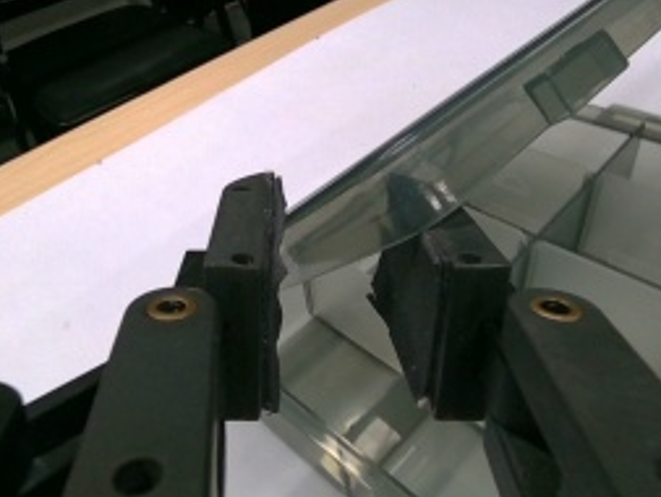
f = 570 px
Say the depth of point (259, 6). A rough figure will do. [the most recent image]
147 cm

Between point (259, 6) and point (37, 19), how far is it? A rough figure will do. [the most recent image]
58 cm

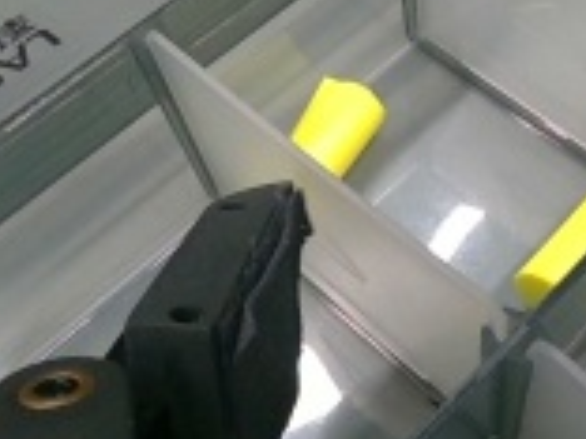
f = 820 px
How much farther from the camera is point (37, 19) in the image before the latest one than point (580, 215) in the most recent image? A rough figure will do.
128 cm

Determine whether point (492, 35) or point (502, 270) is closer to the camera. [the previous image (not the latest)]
point (502, 270)

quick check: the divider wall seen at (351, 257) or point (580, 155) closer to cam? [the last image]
the divider wall seen at (351, 257)

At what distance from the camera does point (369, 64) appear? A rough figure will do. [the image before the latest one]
41 cm

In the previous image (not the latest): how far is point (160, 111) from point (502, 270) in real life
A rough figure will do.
41 cm

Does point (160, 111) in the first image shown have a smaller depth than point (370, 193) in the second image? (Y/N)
N

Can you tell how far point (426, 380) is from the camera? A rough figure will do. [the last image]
12 cm

